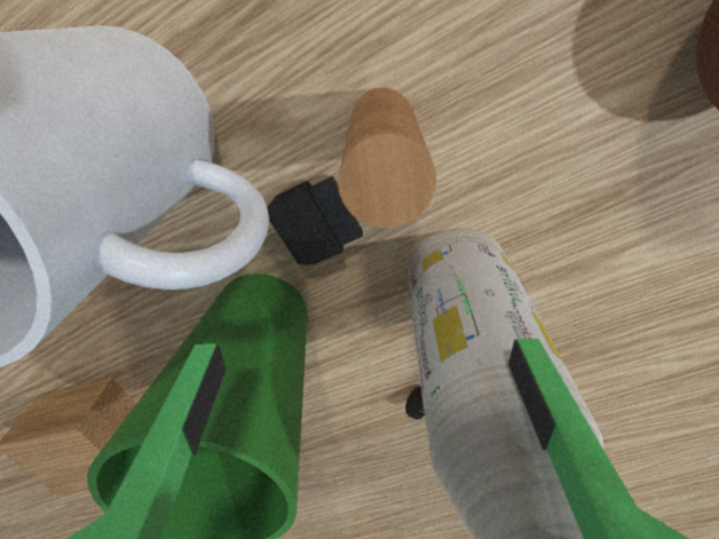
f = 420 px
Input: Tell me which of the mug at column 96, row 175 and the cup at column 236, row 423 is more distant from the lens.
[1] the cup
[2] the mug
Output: [1] the cup
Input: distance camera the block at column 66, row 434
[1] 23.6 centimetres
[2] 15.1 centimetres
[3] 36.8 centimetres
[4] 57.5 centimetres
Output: [1] 23.6 centimetres
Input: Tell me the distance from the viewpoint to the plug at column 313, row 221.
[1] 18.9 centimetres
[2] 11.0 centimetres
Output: [1] 18.9 centimetres
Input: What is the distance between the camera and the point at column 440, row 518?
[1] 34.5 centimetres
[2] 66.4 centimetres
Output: [1] 34.5 centimetres
